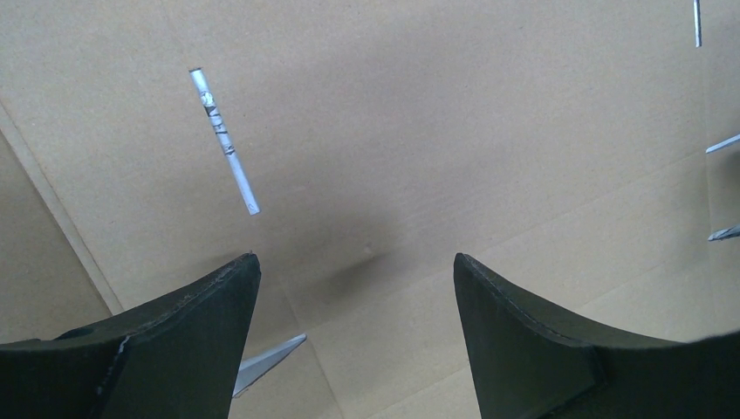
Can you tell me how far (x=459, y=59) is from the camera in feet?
0.56

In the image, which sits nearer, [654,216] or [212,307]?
[212,307]

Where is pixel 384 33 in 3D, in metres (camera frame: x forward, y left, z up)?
(0.160, -0.004, 0.076)

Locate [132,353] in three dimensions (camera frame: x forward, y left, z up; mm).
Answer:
(69, 45, -26)

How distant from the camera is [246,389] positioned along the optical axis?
0.564 feet

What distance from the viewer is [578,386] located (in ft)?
0.20

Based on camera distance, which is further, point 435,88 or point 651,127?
point 651,127

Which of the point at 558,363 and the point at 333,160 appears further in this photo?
the point at 333,160

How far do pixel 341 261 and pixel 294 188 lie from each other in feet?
0.13

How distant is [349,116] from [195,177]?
6.7 centimetres

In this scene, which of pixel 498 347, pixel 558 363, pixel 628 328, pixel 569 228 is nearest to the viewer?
pixel 558 363

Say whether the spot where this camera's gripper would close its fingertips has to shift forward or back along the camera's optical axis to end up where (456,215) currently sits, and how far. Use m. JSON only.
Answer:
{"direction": "forward", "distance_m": 0.037}

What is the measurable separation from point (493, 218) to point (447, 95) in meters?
0.07

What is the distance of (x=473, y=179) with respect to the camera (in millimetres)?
185

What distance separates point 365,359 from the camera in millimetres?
187

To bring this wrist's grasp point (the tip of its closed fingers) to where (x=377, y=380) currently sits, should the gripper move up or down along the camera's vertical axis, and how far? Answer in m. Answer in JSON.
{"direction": "down", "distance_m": 0.066}

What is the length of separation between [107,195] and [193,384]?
8.8 cm

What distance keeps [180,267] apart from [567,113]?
0.20 metres

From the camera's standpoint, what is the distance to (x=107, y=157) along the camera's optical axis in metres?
0.14

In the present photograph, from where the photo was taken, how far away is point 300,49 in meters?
0.15

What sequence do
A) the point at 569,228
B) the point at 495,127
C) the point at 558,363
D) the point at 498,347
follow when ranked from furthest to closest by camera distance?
the point at 569,228, the point at 495,127, the point at 498,347, the point at 558,363

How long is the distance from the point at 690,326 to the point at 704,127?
0.441ft

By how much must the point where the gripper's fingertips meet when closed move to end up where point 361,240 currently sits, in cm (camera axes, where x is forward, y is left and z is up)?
(2.5, -0.2, 0.7)

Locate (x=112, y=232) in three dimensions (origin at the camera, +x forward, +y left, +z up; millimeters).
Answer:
(144, 101, -7)

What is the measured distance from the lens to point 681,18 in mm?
204

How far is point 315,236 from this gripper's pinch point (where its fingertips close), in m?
0.03

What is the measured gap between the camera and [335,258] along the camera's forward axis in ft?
0.56
